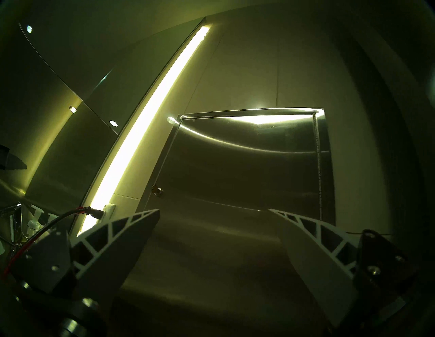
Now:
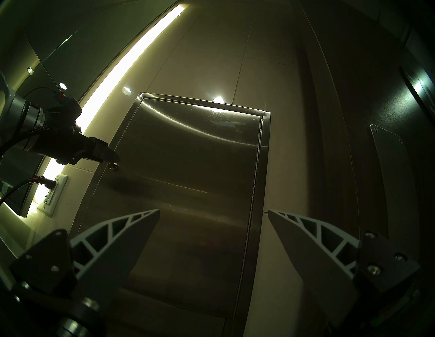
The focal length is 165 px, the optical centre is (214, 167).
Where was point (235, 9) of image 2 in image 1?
[258, 17]
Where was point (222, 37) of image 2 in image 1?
[251, 46]
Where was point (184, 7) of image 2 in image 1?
[208, 27]
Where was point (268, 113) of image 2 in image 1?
[321, 110]
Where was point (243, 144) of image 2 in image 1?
[298, 150]
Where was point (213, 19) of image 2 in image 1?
[238, 31]
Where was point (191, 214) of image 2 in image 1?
[245, 240]
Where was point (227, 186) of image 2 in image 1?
[287, 203]
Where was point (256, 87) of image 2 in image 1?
[300, 84]
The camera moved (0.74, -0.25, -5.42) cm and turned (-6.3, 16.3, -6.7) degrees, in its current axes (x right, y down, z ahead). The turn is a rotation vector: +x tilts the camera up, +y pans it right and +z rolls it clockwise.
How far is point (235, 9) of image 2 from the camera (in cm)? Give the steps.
In image 1: (258, 17)
Lens distortion: too large to triangulate
Depth by eye: about 88.4 cm
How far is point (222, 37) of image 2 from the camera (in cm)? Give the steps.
In image 1: (251, 46)
Lens distortion: too large to triangulate
Depth by eye: about 69.8 cm
